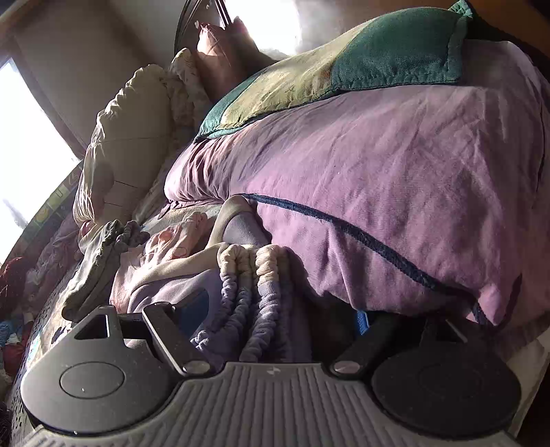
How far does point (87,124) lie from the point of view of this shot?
126.8 centimetres
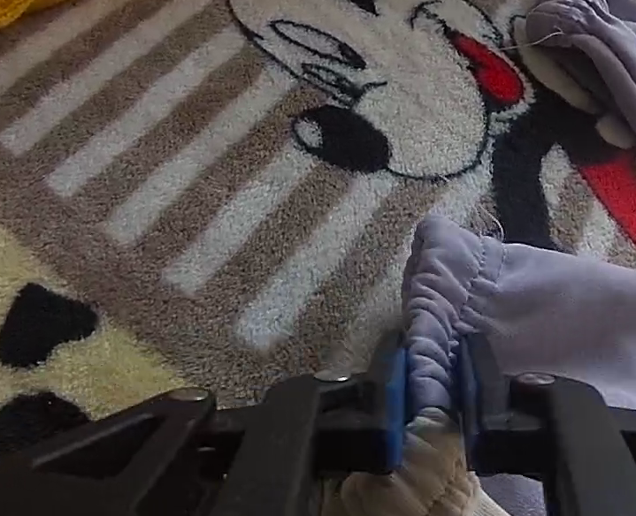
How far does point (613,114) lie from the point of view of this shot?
23.9 centimetres
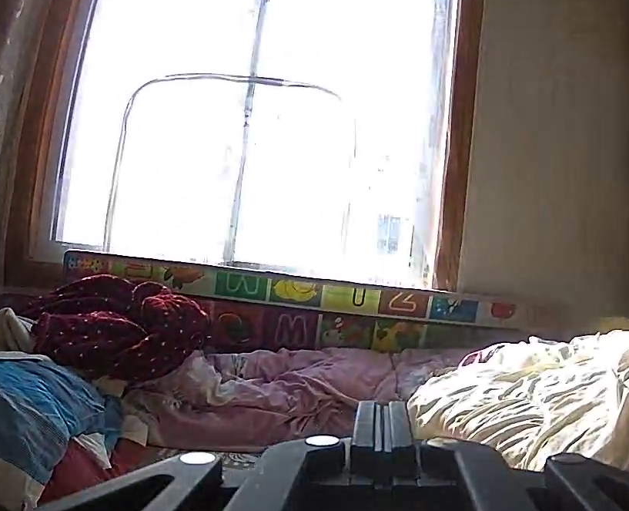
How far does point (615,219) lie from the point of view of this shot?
187.6 centimetres
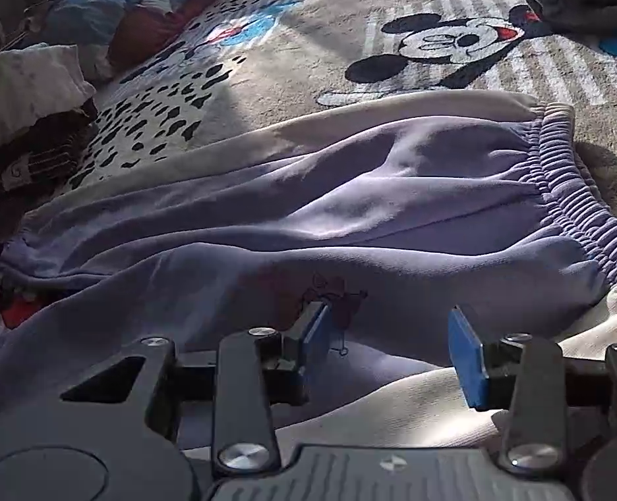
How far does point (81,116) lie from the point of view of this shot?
59.3 centimetres
